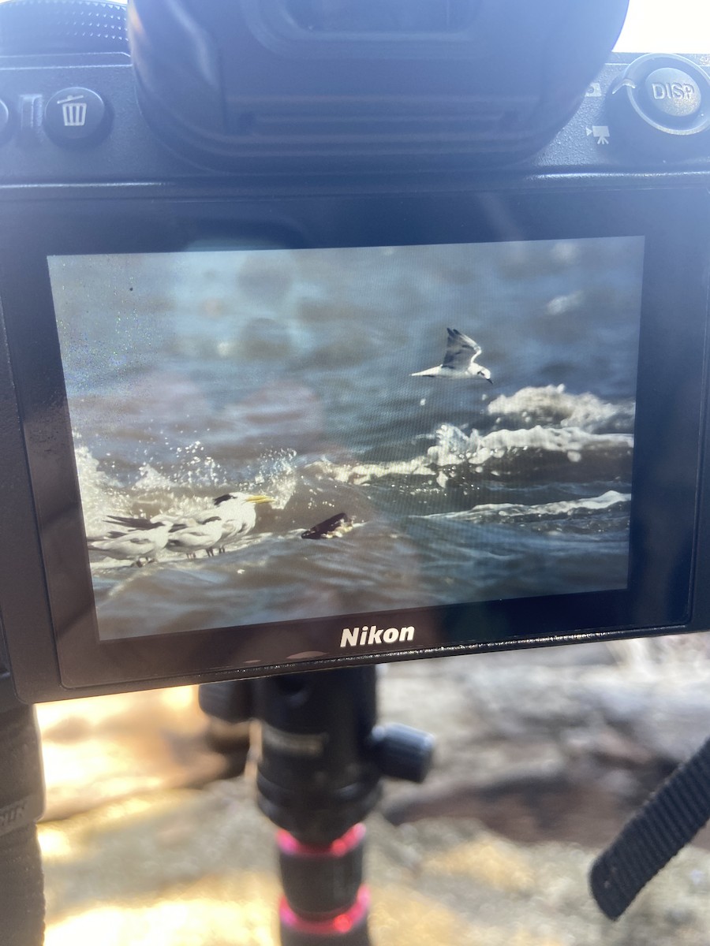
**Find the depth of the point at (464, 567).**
The camera is 14.6 centimeters from the point at (464, 567).

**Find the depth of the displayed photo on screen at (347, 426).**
The camera is 13.9 centimeters from the displayed photo on screen at (347, 426).

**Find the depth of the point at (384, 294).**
The camera is 13.6 centimeters from the point at (384, 294).

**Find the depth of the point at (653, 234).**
The camera is 14.2 centimeters from the point at (653, 234).

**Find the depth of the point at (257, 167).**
The camera is 13.2 centimeters from the point at (257, 167).

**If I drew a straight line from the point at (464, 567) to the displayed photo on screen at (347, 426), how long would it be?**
About 2.4 centimeters apart.

